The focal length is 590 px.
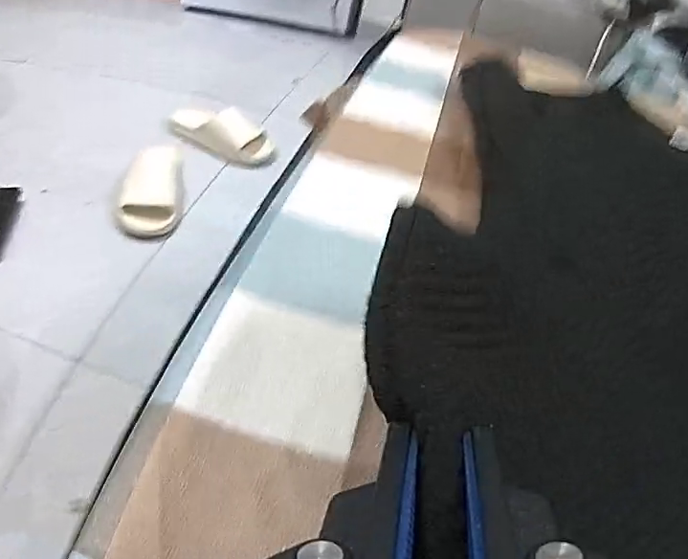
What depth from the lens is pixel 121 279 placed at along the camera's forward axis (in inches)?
38.84

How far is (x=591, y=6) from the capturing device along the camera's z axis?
1.470m

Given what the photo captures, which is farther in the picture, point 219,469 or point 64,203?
point 64,203

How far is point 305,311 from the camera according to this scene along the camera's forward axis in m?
0.279

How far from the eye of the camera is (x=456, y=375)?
21.5cm

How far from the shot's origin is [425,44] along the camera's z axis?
0.581 meters

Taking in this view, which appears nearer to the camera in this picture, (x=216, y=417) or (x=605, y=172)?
(x=216, y=417)

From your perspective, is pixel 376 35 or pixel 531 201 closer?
pixel 531 201

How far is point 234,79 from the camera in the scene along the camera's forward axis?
5.389 ft

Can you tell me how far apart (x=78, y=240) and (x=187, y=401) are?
93.5cm

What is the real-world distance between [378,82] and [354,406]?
1.068 ft

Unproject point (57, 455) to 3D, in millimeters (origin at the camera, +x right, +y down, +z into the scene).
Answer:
(-404, 235, 723)

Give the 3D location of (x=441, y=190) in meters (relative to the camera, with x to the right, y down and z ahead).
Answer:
(0.063, -0.059, 0.377)

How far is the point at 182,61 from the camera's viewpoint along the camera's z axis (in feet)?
5.589

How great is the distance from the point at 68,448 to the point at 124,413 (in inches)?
3.94

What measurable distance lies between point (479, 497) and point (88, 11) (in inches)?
95.59

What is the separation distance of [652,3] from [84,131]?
158.2cm

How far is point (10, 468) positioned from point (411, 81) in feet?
2.310

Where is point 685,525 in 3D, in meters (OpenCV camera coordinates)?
(0.128, 0.096, 0.184)

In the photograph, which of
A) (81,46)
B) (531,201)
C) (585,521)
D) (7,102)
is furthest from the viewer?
(81,46)

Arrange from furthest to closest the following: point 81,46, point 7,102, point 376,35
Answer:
point 376,35
point 81,46
point 7,102

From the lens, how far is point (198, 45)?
1.808 m

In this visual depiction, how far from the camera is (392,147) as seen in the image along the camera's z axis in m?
0.404
